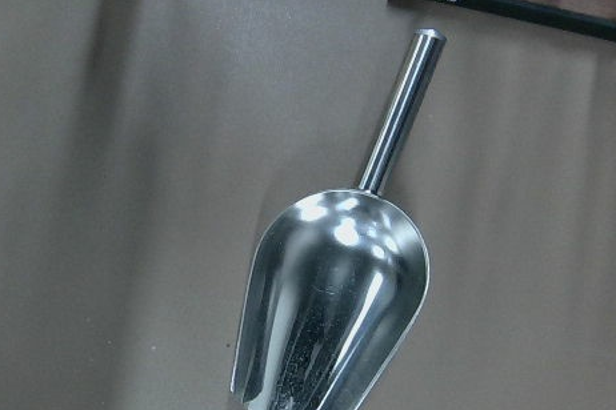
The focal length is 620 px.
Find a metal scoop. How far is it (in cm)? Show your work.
Location: (338, 282)
Edges: (304, 199), (427, 269)
Apparent size = √((427 - 304)² + (269 - 199)²) = 142 px
Actual size ≈ 7.8 cm
Depth = focal length · actual size / apparent size = 620 · 7.8 / 142 = 34.1 cm
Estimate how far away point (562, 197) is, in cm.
38.7
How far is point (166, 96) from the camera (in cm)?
38.5
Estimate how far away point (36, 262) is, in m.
0.378
